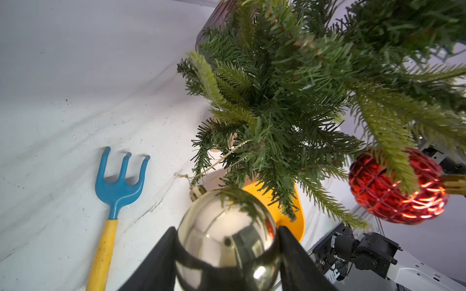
1. For alignment with the yellow handle near (102, 259), what lateral step should the arm take?
left 19.6 centimetres
2. What distance is the red lattice ornament near (376, 191) from the robot's fingertips?
about 11.2 centimetres
3. The shiny silver-gold ball near (228, 251) closer than 6.8 centimetres to the fingertips?
yes
4. Along the approach axis only, how far from the fingertips to the yellow handle near (102, 259)?
about 8.7 centimetres
